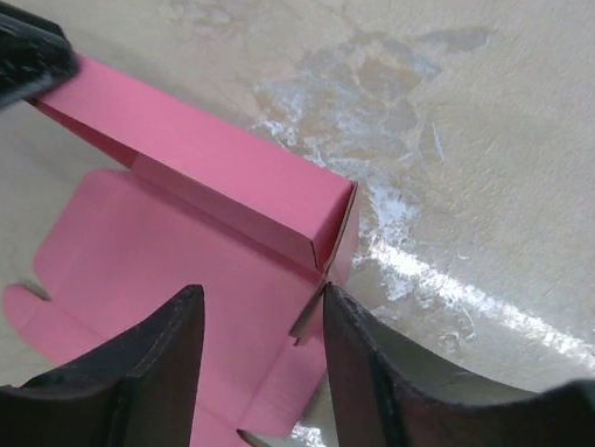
What's the horizontal offset of the pink thin-card paper box located at (x=201, y=208) from the tool tip in this view in centimeters?
Answer: 3.1 left
